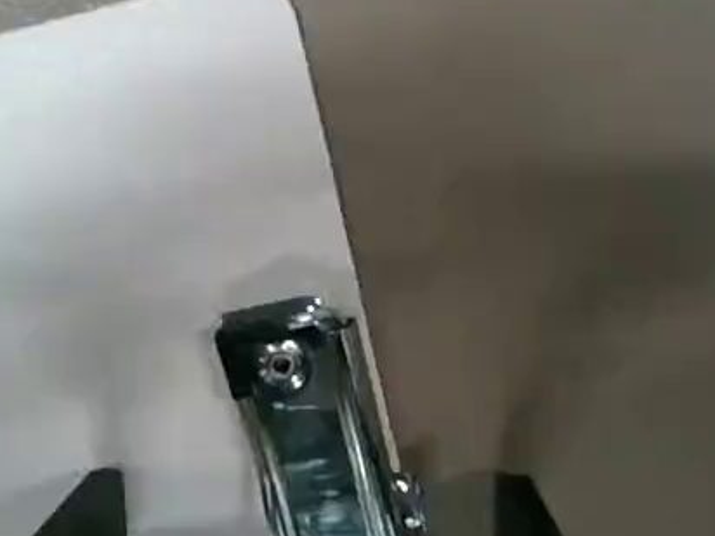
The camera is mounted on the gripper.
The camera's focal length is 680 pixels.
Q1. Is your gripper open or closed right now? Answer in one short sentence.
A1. My gripper is open.

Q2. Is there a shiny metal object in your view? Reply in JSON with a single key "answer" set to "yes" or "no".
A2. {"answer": "yes"}

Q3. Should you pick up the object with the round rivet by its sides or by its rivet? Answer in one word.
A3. Sides

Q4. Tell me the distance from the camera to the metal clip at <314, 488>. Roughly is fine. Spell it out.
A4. five inches

